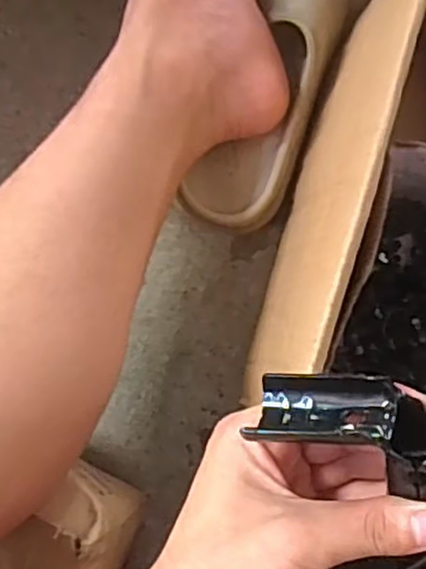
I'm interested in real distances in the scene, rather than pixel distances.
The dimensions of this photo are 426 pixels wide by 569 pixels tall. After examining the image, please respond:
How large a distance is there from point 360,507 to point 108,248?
0.22m

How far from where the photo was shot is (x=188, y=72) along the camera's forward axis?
0.46m

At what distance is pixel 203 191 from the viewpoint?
1.701 feet

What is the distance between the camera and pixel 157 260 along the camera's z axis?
54.5 centimetres

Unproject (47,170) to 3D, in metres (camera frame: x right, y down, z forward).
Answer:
(-0.088, -0.061, 0.420)

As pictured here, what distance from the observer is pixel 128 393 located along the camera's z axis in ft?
1.74

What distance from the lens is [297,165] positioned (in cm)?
52.3

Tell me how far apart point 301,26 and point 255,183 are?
0.11 meters

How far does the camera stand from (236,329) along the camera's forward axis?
0.54 metres

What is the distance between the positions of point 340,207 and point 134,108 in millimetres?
134

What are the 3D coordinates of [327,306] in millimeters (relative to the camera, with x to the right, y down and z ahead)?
(67, 13, 397)

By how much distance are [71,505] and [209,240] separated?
226 millimetres

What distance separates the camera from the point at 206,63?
46.1cm

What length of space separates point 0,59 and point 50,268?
25.2 cm

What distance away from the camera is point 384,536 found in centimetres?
24.4

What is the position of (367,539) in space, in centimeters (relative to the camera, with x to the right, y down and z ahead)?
(5.7, 9.4, 24.4)

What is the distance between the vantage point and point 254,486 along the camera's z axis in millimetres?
271
